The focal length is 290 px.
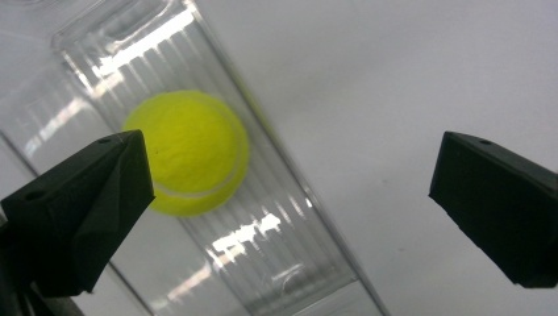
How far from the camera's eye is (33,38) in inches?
7.02

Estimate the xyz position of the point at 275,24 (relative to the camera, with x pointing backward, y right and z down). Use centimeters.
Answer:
(-17.8, -0.2, -8.4)

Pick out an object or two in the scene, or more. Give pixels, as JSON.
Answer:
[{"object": "clear box", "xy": [277, 262]}]

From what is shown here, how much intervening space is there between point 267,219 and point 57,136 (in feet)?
0.504

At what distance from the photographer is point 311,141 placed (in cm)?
19.3

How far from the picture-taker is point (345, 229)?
207 millimetres

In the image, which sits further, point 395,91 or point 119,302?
point 119,302

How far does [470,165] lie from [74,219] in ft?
0.314

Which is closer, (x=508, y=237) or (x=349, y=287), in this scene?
(x=508, y=237)

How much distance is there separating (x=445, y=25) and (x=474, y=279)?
18.5cm

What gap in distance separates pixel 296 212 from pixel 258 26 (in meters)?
0.126

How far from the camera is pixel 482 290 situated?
0.217m

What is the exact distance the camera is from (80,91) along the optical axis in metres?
0.185

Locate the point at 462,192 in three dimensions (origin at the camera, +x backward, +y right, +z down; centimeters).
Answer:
(-8.0, 5.2, 1.0)

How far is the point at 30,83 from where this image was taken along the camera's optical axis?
7.24 inches

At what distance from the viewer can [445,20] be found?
0.584 feet

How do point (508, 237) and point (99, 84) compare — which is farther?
point (99, 84)

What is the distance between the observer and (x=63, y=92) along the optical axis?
18.5 cm
